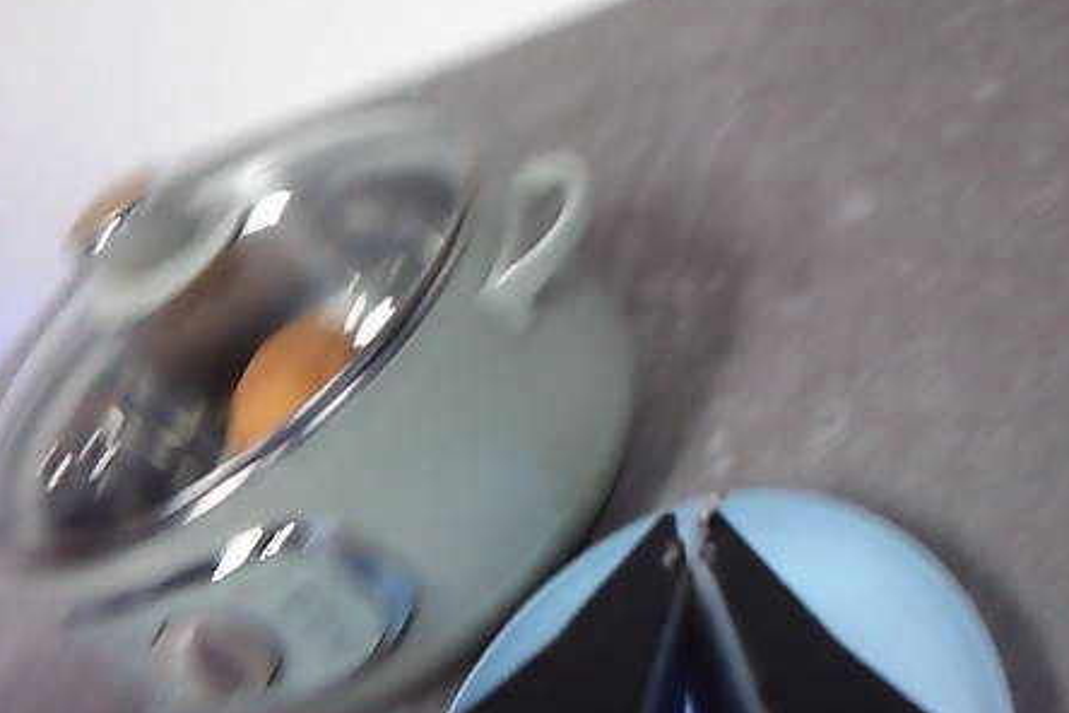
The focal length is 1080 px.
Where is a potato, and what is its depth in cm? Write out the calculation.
Location: (290, 374)
Endpoints: (226, 429), (336, 325)
Apparent size = √((336 − 226)² + (429 − 325)²) = 151 px
True size ≈ 6.0 cm
Depth = focal length × true size ÷ apparent size = 1080 × 6.0 ÷ 151 = 42.9 cm
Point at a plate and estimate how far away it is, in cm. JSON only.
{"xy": [901, 600], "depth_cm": 34.4}
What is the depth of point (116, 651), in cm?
36.9
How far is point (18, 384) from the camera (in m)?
0.464
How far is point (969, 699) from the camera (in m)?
0.312
